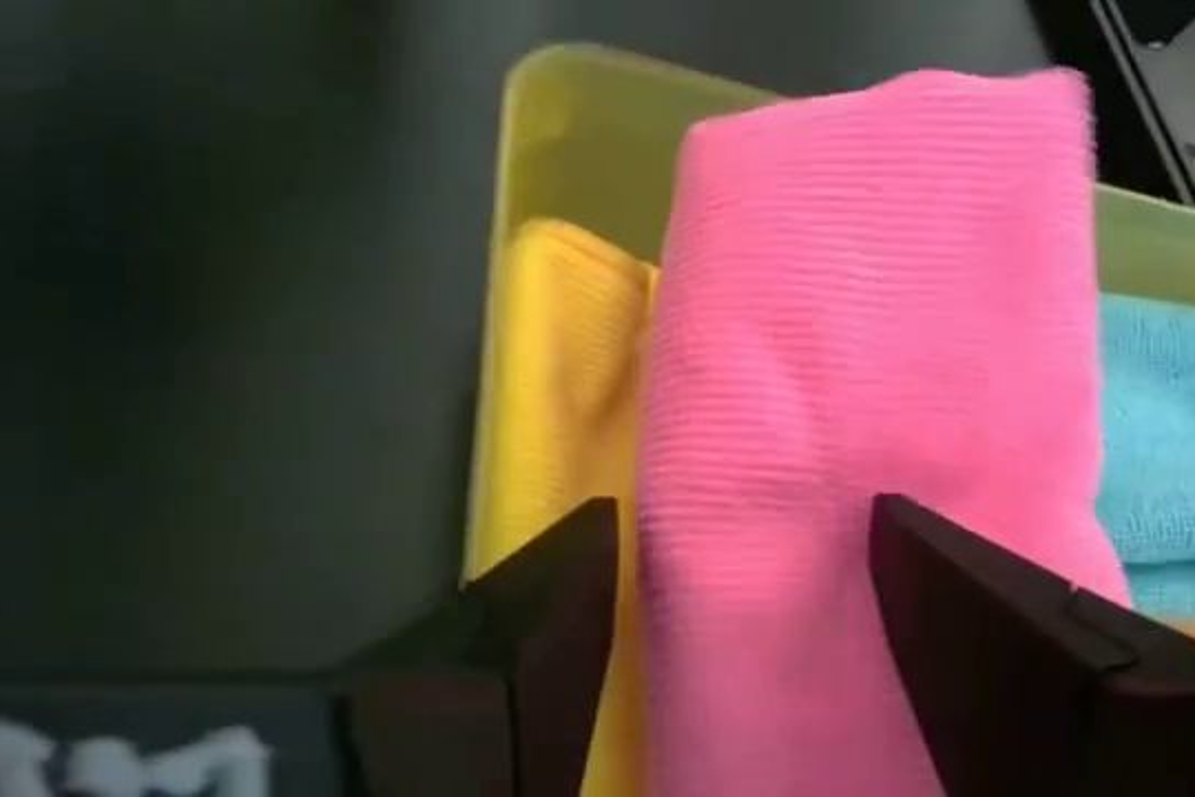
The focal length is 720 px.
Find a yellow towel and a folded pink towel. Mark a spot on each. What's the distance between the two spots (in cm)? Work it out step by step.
Yellow towel: at (556, 333), depth ≈ 13.1 cm
Folded pink towel: at (848, 377), depth ≈ 11.2 cm
Offset in the image plane ≈ 4.9 cm
Depth offset = 13.1 - 11.2 = 1.9 cm
Straight-line distance = √(offset in the image plane² + depth offset²) = √(4.9² + 1.9²) = 5.3 cm
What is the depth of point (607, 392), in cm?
13.5
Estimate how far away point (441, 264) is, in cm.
18.8
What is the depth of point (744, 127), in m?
0.125
